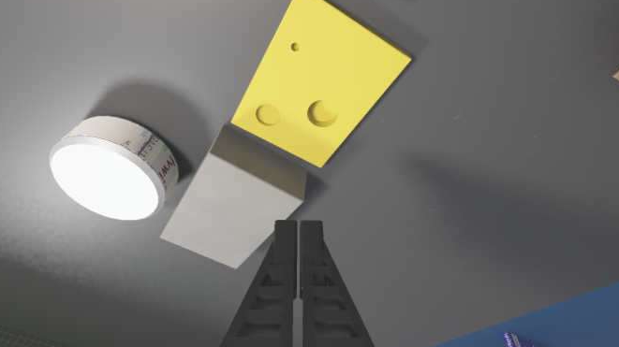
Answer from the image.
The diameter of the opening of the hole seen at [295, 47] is 0.5 cm.
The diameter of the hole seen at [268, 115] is 1.7 cm.
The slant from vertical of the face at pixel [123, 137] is 0 degrees.
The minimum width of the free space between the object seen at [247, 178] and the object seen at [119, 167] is 1.0 cm.
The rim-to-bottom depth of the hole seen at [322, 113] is 0.8 cm.
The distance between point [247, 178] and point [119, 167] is 9.2 cm.
